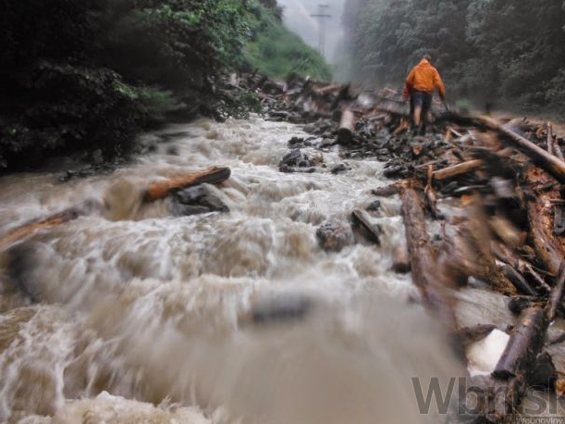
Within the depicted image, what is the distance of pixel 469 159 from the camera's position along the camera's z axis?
17.0ft

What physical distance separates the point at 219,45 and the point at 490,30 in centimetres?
1412

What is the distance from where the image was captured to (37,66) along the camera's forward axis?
14.5ft

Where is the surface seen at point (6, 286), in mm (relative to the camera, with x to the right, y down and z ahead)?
(-2361, 637, 2913)

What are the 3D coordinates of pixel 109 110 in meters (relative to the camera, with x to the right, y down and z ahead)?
(-2.64, -1.55, 5.14)

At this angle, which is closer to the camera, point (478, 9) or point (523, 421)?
point (523, 421)

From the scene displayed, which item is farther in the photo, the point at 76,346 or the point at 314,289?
the point at 314,289

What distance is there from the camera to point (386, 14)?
95.1 ft

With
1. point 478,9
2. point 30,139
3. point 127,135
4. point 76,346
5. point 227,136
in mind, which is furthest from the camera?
point 478,9

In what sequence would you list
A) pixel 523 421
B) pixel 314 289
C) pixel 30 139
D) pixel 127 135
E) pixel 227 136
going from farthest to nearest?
pixel 227 136, pixel 127 135, pixel 30 139, pixel 314 289, pixel 523 421

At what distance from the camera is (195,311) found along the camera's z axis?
2.76 m

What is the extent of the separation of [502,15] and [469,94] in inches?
144

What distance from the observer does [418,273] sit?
3.15 metres

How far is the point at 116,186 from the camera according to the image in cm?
464

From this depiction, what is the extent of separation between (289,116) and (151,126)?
17.6ft

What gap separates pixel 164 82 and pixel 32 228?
4743 mm

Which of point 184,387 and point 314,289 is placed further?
point 314,289

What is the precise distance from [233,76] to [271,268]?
1182 cm

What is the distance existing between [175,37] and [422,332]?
6748 millimetres

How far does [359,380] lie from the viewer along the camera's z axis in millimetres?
2227

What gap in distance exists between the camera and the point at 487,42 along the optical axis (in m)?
15.3

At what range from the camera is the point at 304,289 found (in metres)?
3.10

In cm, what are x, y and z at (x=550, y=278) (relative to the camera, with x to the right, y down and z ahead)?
(245, 60, 303)
